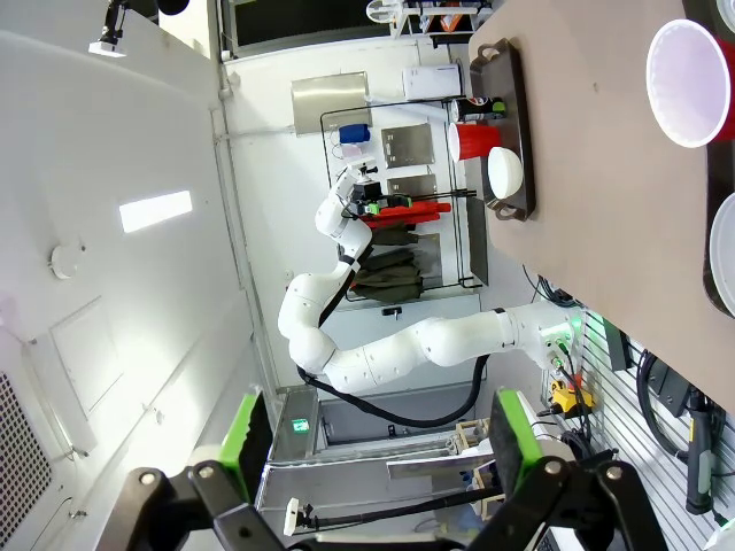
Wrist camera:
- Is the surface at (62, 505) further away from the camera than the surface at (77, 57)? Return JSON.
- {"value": false}
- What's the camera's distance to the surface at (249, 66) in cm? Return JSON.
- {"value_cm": 333}
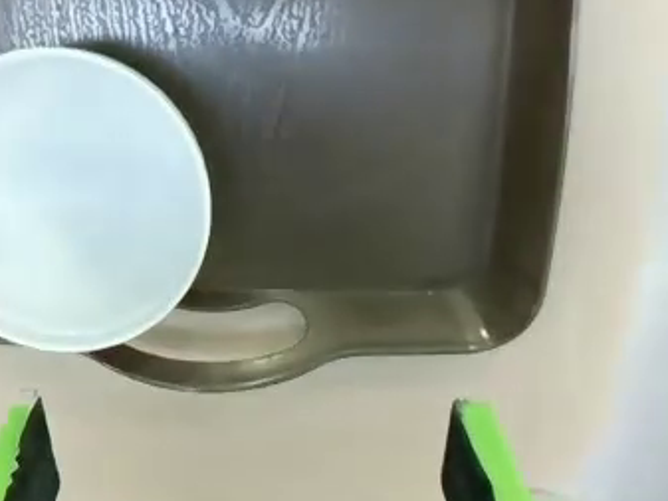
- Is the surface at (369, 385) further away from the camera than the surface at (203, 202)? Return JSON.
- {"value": true}
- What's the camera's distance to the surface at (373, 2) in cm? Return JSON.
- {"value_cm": 28}
